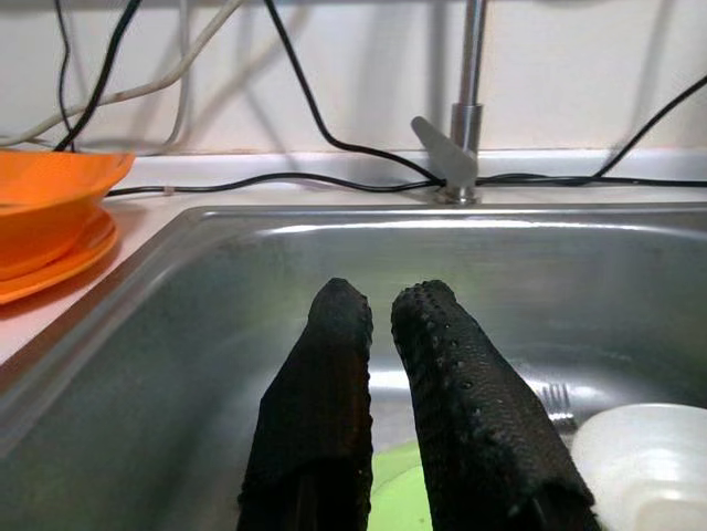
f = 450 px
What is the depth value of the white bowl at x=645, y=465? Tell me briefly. The distance from the camera to the white bowl at x=645, y=465 is 12.9 in.
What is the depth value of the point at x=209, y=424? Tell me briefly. The distance from the camera to the point at x=209, y=424 is 13.5 in.
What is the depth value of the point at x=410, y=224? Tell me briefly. The distance from the camera to the point at x=410, y=224 is 15.2 in.
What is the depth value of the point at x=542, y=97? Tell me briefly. The distance from the camera to the point at x=542, y=97 is 17.0 in.
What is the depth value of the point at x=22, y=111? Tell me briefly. The distance from the camera to the point at x=22, y=111 is 17.3 in.
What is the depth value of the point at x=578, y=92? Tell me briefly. The distance from the camera to the point at x=578, y=92 is 16.9 in.
